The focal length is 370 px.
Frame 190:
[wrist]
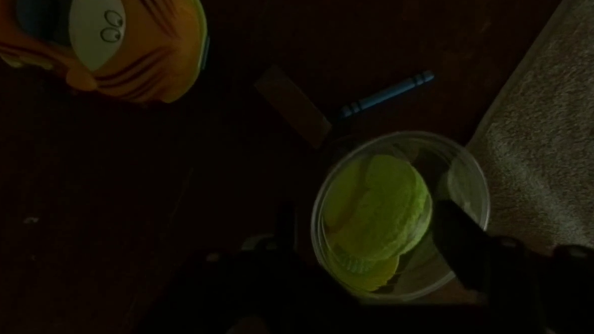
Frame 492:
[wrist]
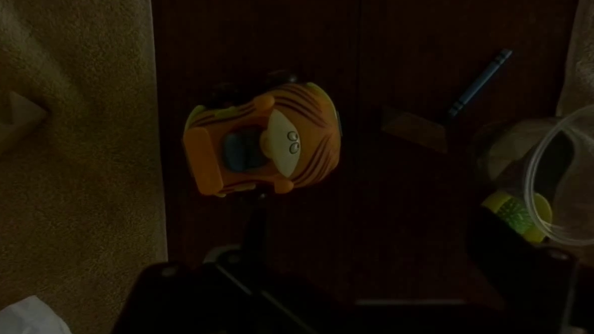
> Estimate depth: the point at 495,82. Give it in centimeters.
32.9
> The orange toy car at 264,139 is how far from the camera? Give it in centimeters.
26.1
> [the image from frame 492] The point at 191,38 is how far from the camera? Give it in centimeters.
29.5
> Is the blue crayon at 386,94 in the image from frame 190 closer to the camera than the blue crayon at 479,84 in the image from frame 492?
yep
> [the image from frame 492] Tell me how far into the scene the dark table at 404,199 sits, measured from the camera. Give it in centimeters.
34.5
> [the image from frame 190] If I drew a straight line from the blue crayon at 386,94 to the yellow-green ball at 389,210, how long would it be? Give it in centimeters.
11.8
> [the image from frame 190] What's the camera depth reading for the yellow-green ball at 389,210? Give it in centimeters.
19.1
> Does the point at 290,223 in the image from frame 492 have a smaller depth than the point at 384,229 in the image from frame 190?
nope
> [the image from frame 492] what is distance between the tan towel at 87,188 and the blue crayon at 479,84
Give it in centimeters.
34.4
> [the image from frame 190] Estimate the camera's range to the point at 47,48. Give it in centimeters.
20.2
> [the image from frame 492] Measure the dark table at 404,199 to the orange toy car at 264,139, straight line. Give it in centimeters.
15.8
